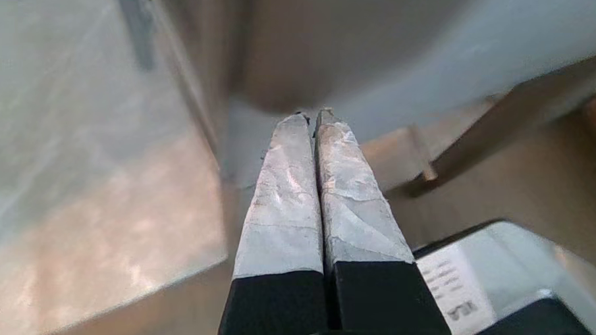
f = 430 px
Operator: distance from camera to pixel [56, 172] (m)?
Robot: 0.716 metres.
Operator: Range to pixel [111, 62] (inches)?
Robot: 31.4 inches.
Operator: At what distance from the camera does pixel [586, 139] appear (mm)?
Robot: 953 millimetres.
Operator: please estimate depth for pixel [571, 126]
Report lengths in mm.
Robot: 955 millimetres.
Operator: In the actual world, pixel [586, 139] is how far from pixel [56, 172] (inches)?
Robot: 42.0 inches.
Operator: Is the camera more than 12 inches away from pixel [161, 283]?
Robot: Yes.
